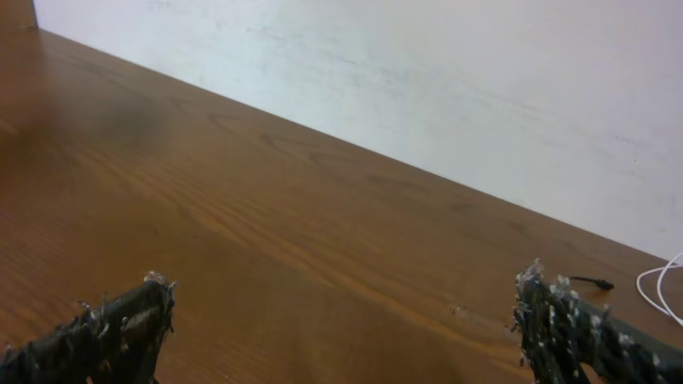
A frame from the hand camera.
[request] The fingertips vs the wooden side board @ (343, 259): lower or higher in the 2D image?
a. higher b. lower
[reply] b
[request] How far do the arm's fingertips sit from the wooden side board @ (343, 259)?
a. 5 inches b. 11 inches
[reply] b
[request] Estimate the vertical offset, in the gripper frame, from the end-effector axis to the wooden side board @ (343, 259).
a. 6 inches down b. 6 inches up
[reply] a
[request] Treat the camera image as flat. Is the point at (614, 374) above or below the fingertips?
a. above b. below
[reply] b
